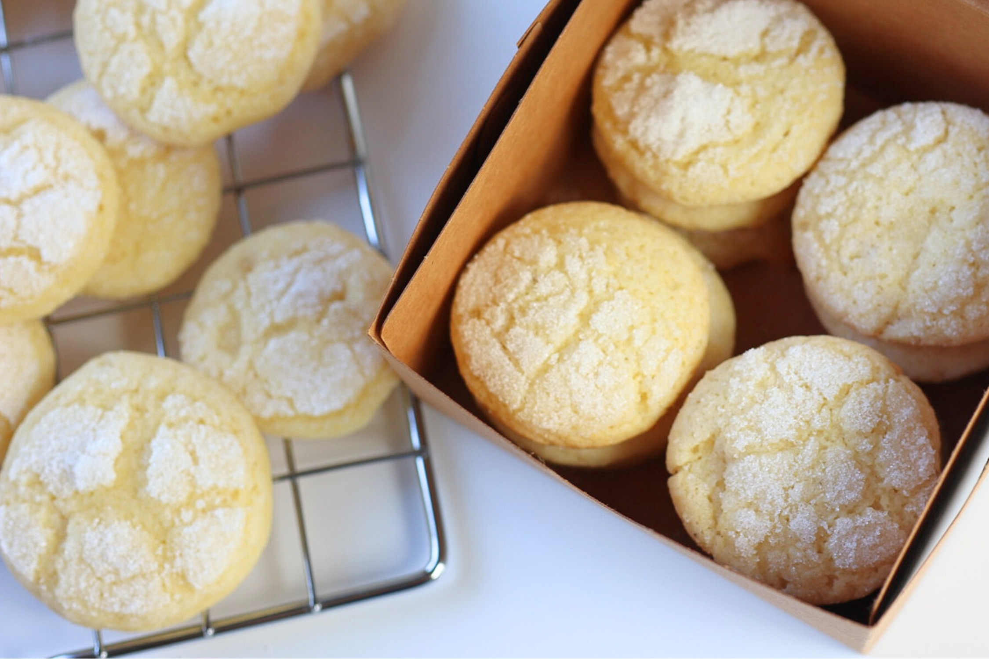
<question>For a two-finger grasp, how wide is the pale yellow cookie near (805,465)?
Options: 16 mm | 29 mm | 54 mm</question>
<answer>54 mm</answer>
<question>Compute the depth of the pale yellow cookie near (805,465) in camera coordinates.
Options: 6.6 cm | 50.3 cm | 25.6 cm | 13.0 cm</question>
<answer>25.6 cm</answer>
